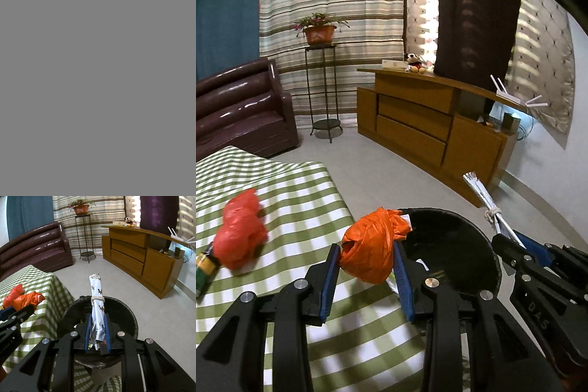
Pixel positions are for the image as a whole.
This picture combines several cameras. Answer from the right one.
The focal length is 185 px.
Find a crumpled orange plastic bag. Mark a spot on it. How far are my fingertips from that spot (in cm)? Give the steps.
Where the fingertips would meet: at (365, 250), depth ~ 13.1 cm
Crumpled orange plastic bag: at (374, 247), depth ~ 10.1 cm
Ahead = object depth - fingertip depth = 10.1 - 13.1 = -3.0 cm
Right of the fingertips ~ 0.5 cm
Down from the fingertips ~ -1.0 cm
Total distance = sqrt(ahead**2 + right**2 + down**2) = sqrt((-3.0)**2 + 0.5**2 + (-1.0)**2) = 3.2 cm
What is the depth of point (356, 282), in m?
0.151
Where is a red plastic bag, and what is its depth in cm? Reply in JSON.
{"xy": [241, 229], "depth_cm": 14.9}
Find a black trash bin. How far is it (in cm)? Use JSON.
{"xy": [451, 250], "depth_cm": 31.9}
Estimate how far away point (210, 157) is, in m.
0.387
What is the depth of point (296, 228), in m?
0.191
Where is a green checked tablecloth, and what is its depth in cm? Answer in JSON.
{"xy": [279, 193], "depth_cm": 23.3}
